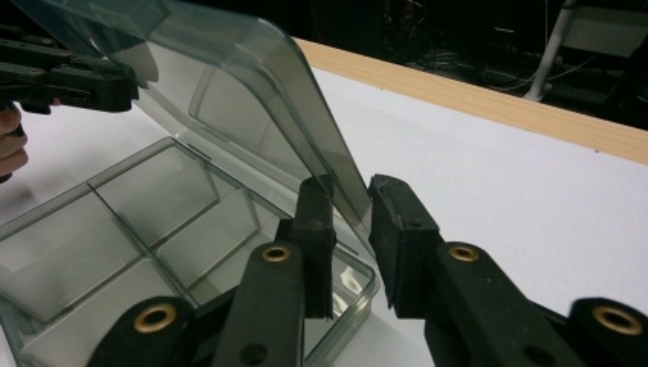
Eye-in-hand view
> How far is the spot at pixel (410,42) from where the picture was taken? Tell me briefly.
Looking through the camera, the spot at pixel (410,42) is about 178.7 cm away.
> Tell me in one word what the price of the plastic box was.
Unknown
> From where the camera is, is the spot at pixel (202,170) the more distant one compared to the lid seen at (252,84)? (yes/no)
yes
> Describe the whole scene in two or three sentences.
A clear plastic box with several compartments sits on a white surface with its lid raised. The black jaws of a gripper are in the foreground near the edge of the lid, and another black device is at the left with part of a hand beside it. A light wooden strip runs along the far edge of the surface, with a dark, cluttered area beyond it.
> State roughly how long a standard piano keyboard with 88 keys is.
A standard 88-key piano keyboard is about 1.2 metres long.
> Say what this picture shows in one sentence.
A black robotic gripper is at the edge of the open lid of a clear plastic compartment box on a white surface.
